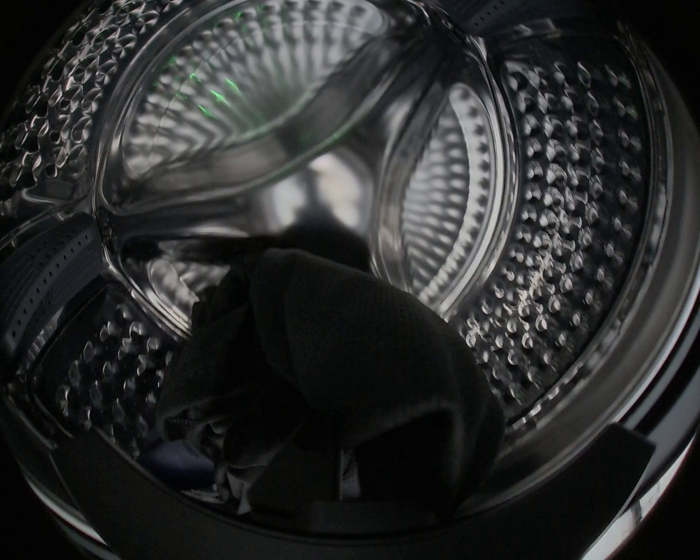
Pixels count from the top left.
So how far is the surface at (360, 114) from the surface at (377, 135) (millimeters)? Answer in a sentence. The segment joining the surface at (360, 114) and the surface at (377, 135) has a length of 20 millimeters.
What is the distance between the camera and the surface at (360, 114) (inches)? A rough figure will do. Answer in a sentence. The distance between the lens and the surface at (360, 114) is 4 inches.
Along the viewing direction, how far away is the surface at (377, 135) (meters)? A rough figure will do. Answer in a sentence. Looking through the camera, the surface at (377, 135) is about 0.12 meters away.
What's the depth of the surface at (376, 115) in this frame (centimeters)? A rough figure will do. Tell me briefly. The surface at (376, 115) is at a depth of 11 centimeters.
